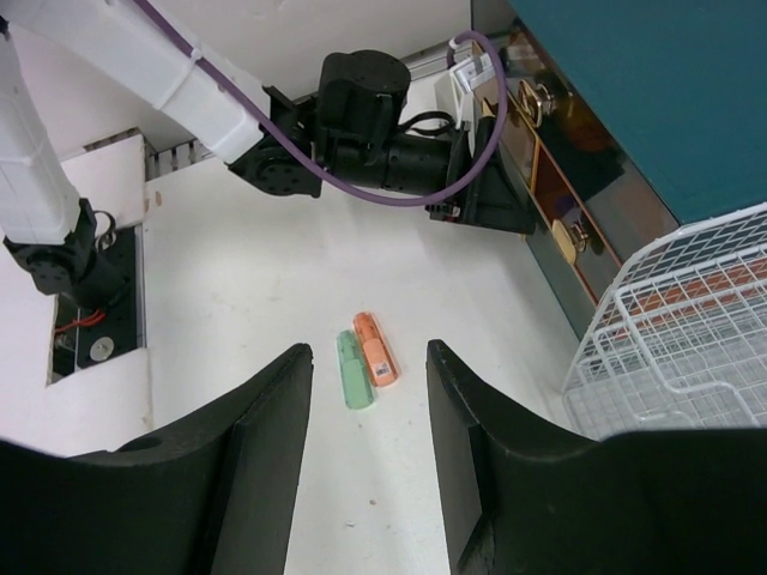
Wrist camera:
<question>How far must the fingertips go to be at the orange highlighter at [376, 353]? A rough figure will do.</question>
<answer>Close to 0.33 metres.</answer>
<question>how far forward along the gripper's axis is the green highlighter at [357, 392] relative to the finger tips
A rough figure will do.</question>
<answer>Still 0.14 metres.</answer>
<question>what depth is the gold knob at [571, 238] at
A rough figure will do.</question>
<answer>Depth: 0.37 metres.</answer>
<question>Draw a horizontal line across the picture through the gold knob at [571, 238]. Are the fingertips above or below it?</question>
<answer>The fingertips appear below the gold knob at [571, 238] in the picture.</answer>
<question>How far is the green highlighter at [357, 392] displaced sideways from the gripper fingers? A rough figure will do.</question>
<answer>Approximately 0.02 metres to the left.</answer>
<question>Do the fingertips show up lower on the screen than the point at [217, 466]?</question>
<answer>No.</answer>
